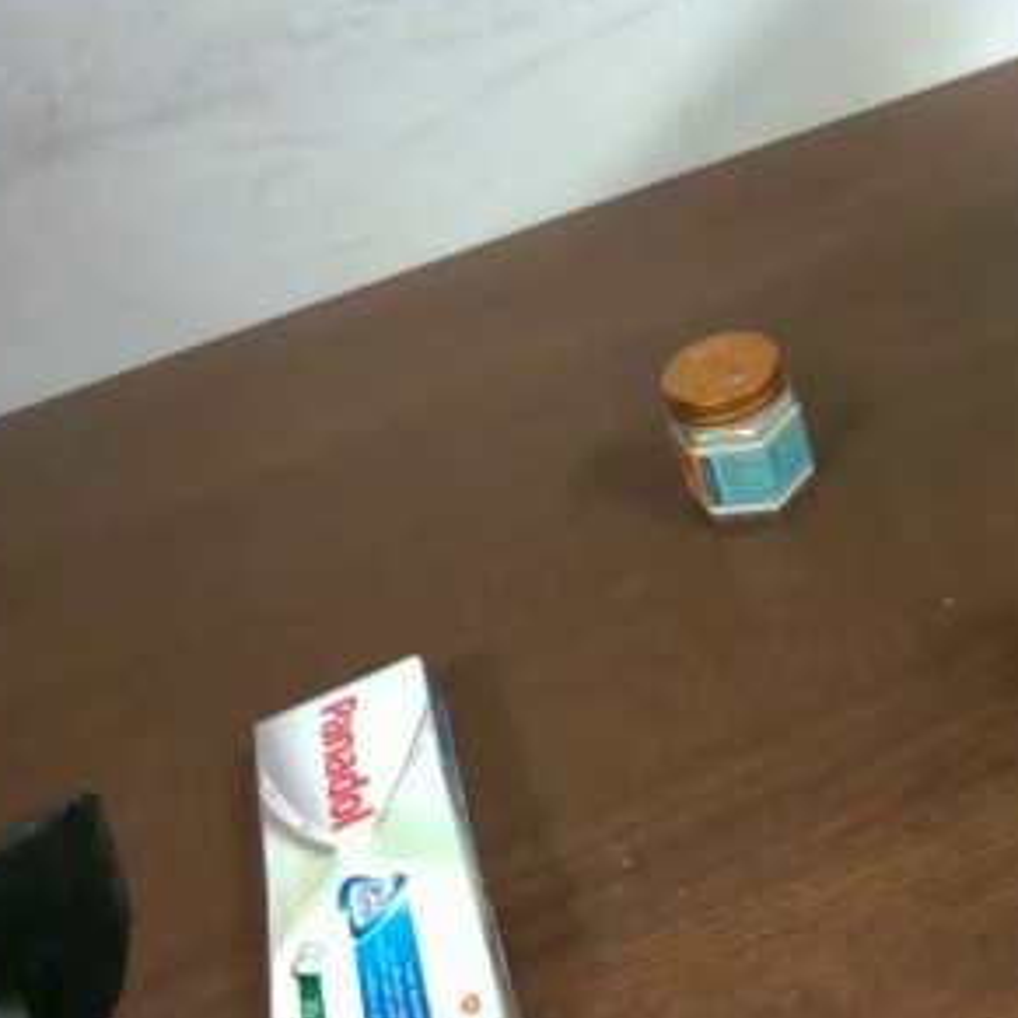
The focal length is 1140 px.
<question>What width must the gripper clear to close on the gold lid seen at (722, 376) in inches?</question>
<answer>approx. 1.6 in</answer>
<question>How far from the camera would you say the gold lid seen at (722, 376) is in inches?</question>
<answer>approx. 14.5 in</answer>
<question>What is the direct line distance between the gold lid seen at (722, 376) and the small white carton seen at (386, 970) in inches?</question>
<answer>approx. 7.8 in</answer>
